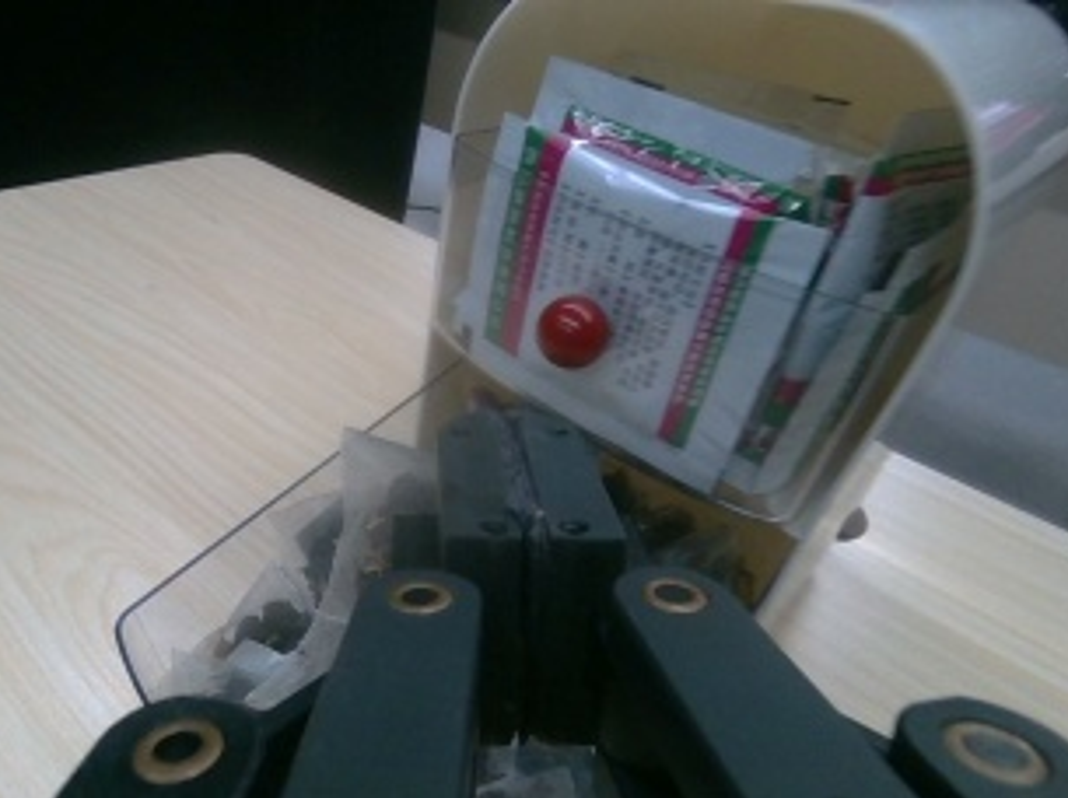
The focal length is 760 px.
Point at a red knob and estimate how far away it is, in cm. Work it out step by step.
Pixel: (572, 323)
Endpoints: (547, 307), (596, 356)
Apparent size = √((596 - 547)² + (356 - 307)²) = 69 px
Actual size ≈ 1.6 cm
Depth = focal length × actual size / apparent size = 760 × 1.6 / 69 = 17.6 cm
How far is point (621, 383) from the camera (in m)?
0.186
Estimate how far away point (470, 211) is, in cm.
20.6
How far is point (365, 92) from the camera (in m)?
1.260
